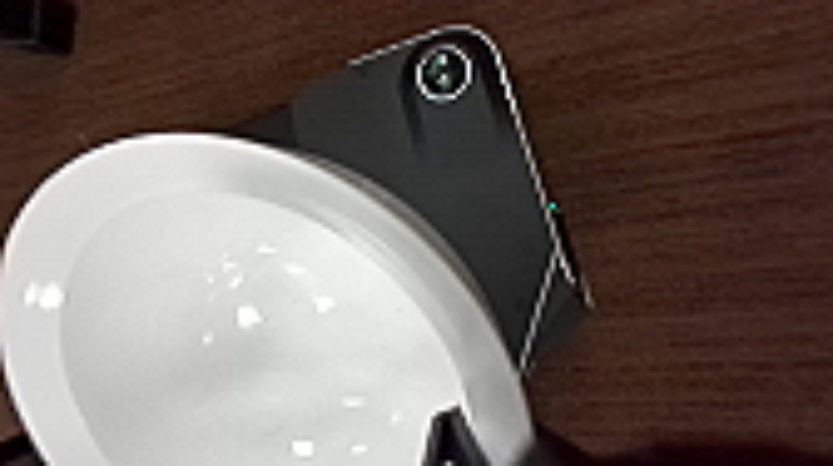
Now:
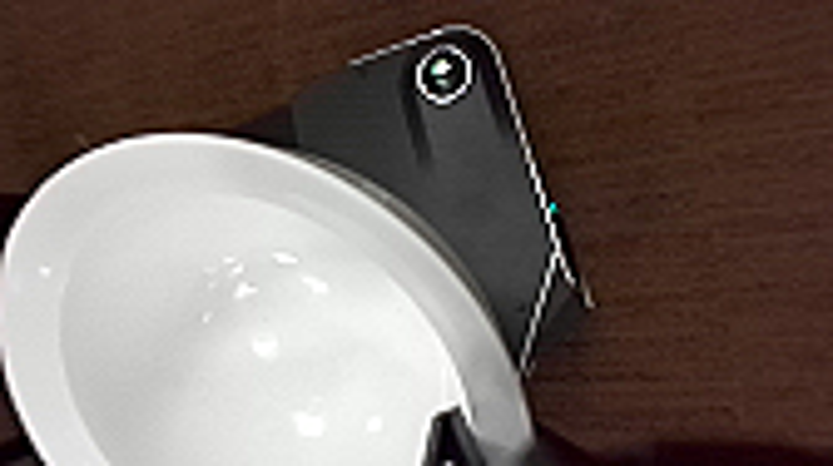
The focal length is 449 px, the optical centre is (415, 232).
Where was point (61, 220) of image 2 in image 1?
moved
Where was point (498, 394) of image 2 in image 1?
moved
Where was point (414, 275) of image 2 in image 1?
moved
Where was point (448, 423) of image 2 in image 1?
on the gripper
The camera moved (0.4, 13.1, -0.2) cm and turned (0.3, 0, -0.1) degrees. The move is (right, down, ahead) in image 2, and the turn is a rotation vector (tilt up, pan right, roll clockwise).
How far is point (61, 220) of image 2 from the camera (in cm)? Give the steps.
Same point in image 1: it moved, so can't triangulate
Depth by eye ≈ 14.9 cm
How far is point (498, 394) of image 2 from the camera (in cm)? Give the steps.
Same point in image 1: it moved, so can't triangulate
Depth by eye ≈ 14.1 cm
